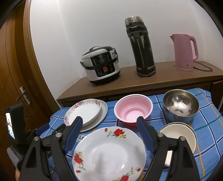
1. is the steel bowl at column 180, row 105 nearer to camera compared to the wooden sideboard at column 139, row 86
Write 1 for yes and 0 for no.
1
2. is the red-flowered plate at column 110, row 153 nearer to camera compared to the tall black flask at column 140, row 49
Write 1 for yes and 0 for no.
1
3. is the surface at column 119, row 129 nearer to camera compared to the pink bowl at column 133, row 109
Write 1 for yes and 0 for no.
1
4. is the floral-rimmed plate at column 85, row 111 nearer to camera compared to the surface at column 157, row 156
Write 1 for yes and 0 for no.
0
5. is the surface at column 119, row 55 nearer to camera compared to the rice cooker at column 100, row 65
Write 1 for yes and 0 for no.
0
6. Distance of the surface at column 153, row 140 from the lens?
2.5 in, roughly.
